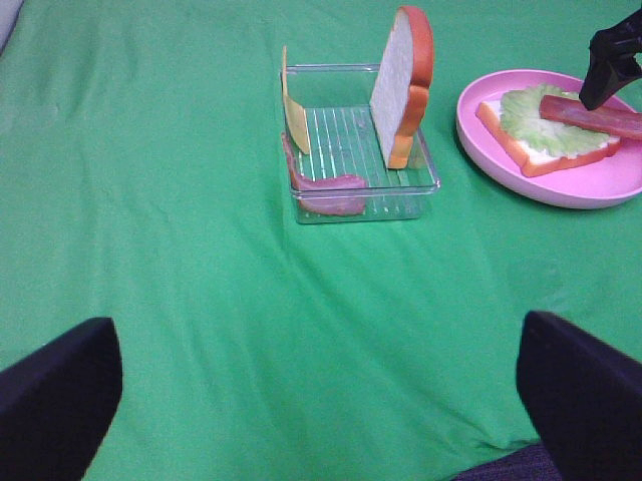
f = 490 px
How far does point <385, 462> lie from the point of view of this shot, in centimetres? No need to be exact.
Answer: Approximately 33 cm.
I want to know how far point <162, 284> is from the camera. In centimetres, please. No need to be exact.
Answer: Approximately 41 cm.
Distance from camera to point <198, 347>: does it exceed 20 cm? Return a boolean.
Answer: True
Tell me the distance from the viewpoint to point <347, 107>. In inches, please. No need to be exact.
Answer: Approximately 23 in.
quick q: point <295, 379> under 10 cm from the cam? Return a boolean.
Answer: False
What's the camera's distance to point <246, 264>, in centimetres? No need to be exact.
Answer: Approximately 43 cm.
